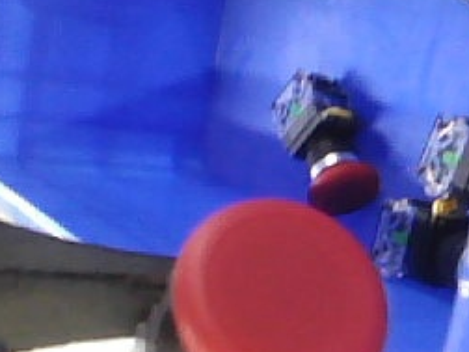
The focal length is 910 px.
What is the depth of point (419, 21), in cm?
46.5
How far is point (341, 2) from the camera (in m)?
0.518
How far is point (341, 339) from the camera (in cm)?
15.8
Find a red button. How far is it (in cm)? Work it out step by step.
Location: (276, 291)
Edges: (181, 338), (376, 274)
Size in pixels = sqrt((376 - 181)**2 + (338 - 274)**2) = 205 px
True size ~ 3.7 cm
Depth = focal length * true size / size in pixels = 910 * 3.7 / 205 = 16.4 cm
